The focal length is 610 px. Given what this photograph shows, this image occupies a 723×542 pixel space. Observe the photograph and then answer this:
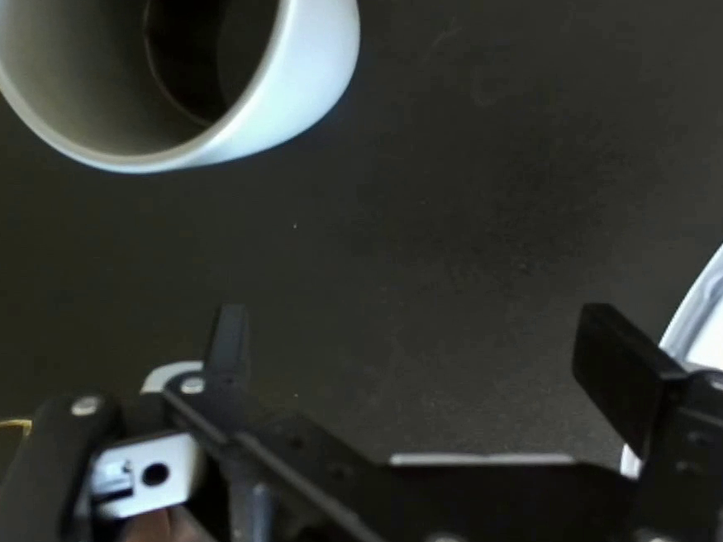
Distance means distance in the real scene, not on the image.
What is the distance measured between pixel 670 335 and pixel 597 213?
0.060 metres

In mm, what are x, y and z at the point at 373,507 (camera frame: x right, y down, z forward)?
(1, 29, 75)

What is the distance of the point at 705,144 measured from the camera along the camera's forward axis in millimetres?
213

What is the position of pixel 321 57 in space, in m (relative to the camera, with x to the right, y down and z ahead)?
(-0.012, -0.060, 0.170)

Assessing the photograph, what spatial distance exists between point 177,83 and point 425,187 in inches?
4.04

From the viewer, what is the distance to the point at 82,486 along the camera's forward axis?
0.085 metres

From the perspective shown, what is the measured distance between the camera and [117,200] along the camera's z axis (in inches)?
10.62

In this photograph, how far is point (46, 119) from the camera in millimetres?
148

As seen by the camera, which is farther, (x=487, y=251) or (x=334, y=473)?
(x=487, y=251)

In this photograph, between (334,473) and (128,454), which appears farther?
(128,454)

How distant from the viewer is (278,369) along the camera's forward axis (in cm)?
26.5

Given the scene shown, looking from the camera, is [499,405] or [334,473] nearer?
[334,473]

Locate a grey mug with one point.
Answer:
(298, 81)

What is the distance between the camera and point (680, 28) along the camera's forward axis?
20.8 cm

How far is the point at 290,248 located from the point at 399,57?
86 millimetres

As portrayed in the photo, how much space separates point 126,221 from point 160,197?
0.022 metres

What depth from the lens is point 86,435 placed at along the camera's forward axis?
0.096 meters

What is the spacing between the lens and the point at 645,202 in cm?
22.0
